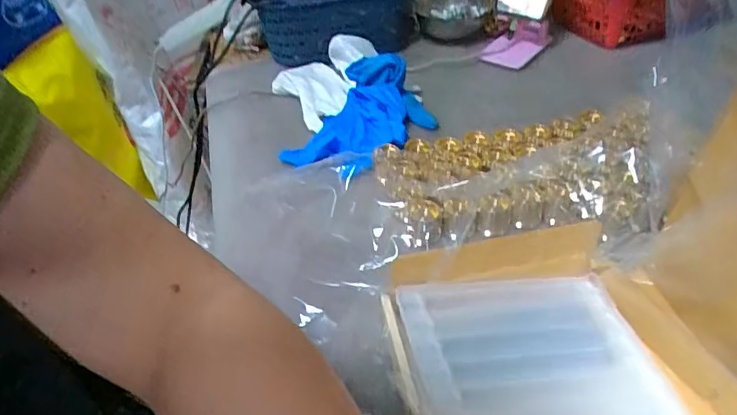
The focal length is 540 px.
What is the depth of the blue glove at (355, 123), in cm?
59.1
